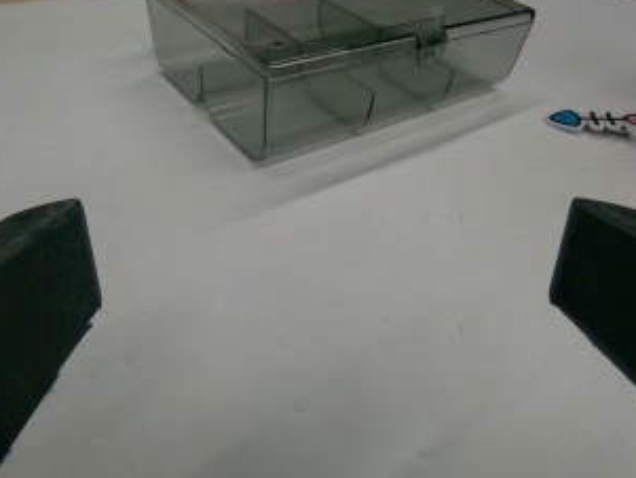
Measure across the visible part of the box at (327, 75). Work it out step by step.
True size ≈ 20.7 cm
Opposite edges: (165, 75), (508, 75)
Size in the image = 508 − 165 = 343 px
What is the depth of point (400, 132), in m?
0.25
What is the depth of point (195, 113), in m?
0.24
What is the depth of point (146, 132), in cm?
22.8
